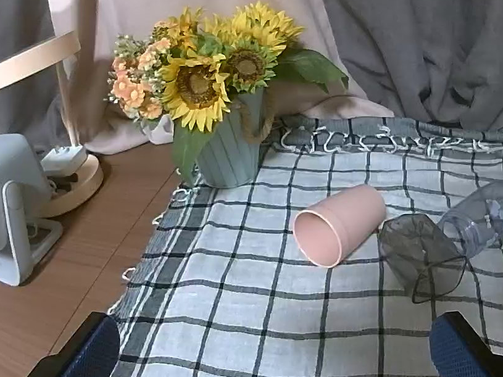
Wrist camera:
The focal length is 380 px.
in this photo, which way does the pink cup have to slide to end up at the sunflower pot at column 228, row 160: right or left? left
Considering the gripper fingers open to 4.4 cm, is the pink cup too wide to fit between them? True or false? true
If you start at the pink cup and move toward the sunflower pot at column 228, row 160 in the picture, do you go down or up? up
